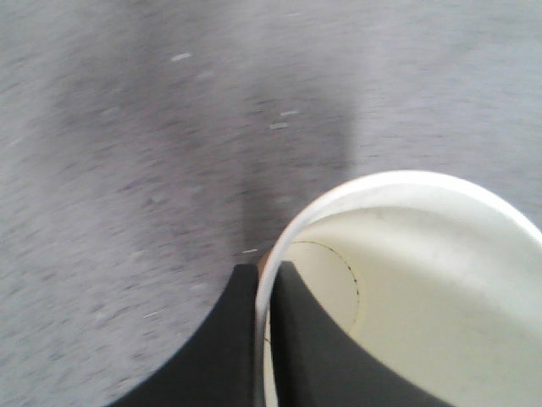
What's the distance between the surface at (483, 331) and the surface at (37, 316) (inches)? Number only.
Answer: 8
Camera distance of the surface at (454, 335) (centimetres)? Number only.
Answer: 14
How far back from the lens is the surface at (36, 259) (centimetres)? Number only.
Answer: 22
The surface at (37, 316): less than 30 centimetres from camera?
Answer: Yes
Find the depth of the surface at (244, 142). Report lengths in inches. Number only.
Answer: 10
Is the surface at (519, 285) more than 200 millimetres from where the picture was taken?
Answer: No
